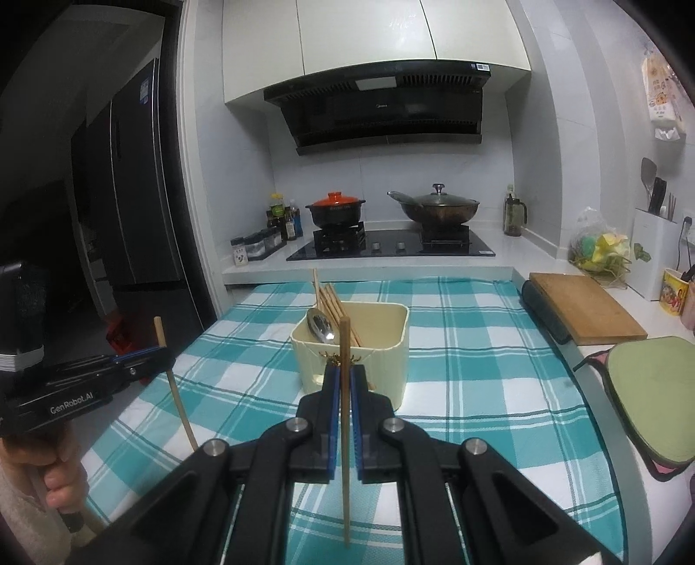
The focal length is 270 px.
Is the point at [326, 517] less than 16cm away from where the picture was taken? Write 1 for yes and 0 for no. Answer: 0
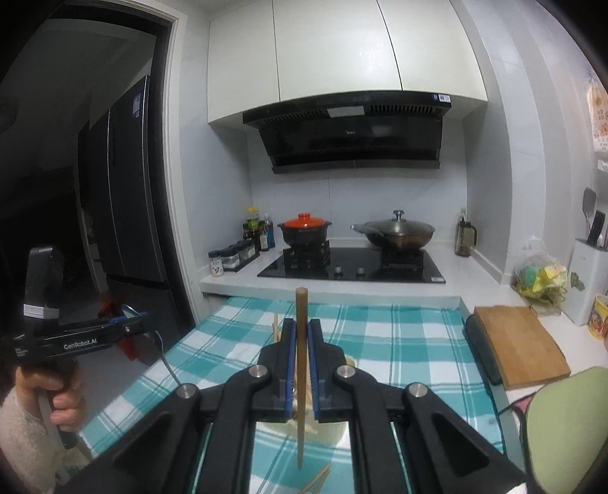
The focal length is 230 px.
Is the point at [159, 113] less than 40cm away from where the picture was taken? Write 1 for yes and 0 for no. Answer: 0
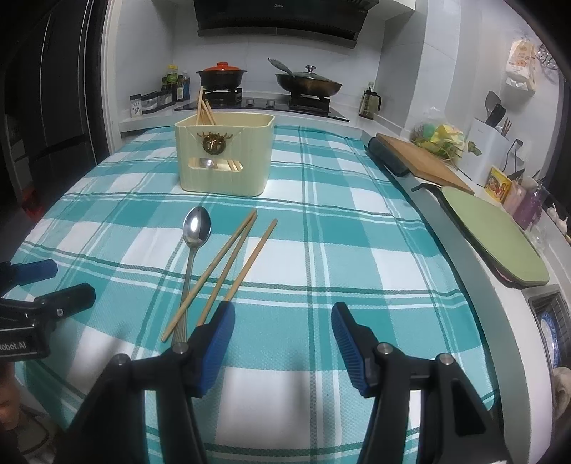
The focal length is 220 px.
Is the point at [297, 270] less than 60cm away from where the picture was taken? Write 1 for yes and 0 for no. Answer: 1
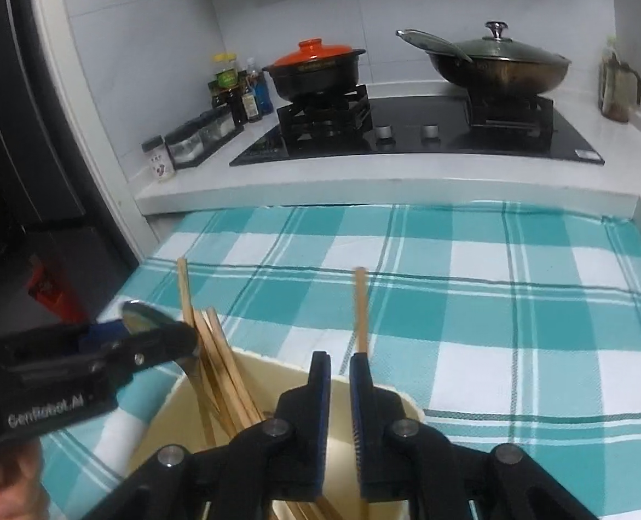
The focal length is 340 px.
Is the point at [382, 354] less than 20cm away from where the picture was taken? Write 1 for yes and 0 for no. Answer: 0
